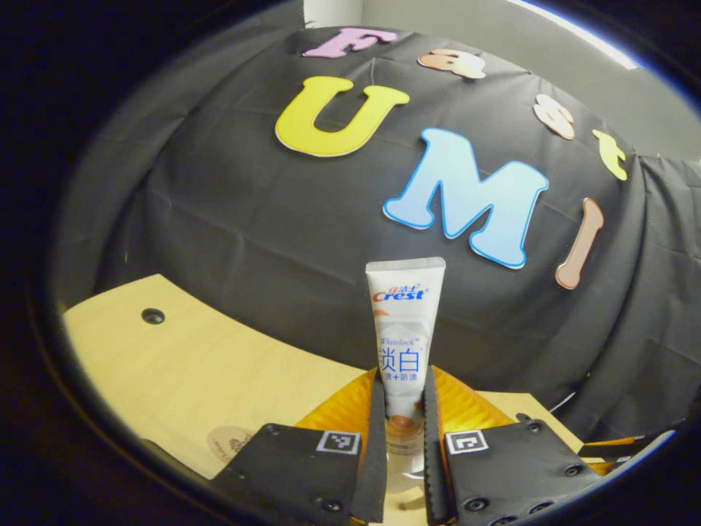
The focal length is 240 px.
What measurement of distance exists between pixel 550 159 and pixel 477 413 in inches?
36.12

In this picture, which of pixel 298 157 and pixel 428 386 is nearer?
pixel 428 386

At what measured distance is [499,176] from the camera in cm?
53.2

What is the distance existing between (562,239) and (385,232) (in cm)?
60.0

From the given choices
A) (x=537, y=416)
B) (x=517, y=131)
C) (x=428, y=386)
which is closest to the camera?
(x=428, y=386)

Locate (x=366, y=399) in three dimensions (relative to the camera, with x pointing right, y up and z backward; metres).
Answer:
(0.004, -0.073, -0.094)

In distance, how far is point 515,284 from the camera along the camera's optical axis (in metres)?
0.55

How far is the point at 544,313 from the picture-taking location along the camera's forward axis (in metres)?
0.55

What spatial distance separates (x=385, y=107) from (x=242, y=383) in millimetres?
842

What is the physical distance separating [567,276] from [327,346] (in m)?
0.80

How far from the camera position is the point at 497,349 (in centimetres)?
56.1

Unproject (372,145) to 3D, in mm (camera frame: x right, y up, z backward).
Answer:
(44, 358, -557)

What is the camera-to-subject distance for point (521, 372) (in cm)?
56.1

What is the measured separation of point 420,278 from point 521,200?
2.218 ft

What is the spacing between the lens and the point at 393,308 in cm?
9.6

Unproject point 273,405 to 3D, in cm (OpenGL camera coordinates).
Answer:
(-15.3, -27.6, -32.7)

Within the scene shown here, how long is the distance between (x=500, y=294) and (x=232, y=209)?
802 millimetres

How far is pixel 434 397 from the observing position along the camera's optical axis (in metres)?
0.09

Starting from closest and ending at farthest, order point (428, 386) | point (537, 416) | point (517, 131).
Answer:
point (428, 386) → point (537, 416) → point (517, 131)

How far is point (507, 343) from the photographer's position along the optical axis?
55.8 cm

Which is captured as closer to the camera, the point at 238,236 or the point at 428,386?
the point at 428,386

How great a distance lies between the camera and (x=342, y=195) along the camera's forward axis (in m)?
0.57

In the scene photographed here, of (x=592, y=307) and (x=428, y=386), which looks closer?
(x=428, y=386)
